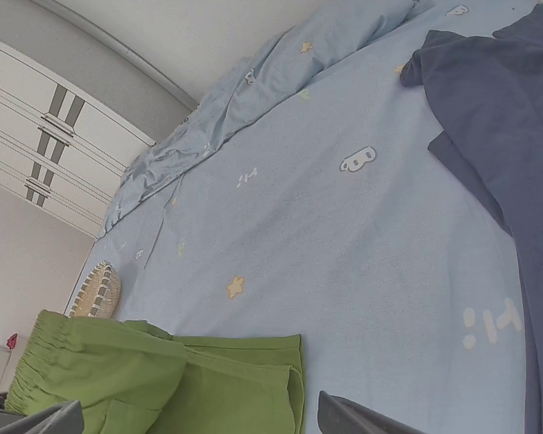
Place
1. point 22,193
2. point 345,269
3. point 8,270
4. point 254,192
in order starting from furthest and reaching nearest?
point 8,270
point 22,193
point 254,192
point 345,269

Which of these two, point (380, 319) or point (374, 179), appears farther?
point (374, 179)

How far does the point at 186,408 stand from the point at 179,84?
1.855 metres

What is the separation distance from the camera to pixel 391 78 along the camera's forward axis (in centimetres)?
41.3

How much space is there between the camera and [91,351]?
0.488ft

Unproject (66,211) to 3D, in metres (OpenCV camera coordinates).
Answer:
(-1.883, -0.147, 1.905)

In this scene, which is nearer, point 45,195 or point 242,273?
point 242,273

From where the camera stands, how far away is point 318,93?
20.81 inches

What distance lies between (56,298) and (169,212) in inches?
127.66

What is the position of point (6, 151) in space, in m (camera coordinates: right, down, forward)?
(-1.925, -0.659, 1.290)

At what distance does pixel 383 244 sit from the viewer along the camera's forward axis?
0.266 m

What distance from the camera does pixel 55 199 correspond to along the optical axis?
1.761 metres

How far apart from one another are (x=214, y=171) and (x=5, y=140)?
6.170 feet

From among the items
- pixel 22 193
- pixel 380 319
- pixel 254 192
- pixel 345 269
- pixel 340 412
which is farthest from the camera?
pixel 22 193

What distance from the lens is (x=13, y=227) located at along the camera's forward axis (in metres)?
2.265

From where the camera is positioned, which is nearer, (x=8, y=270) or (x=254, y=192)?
(x=254, y=192)

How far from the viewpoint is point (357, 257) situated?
0.275 m

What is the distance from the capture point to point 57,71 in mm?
984

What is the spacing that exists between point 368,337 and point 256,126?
540 millimetres

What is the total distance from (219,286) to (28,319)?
355.8 centimetres

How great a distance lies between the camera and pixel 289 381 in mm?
213

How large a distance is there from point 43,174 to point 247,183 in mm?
2006

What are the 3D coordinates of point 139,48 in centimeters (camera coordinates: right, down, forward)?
(-74.2, -113.3, 139.1)
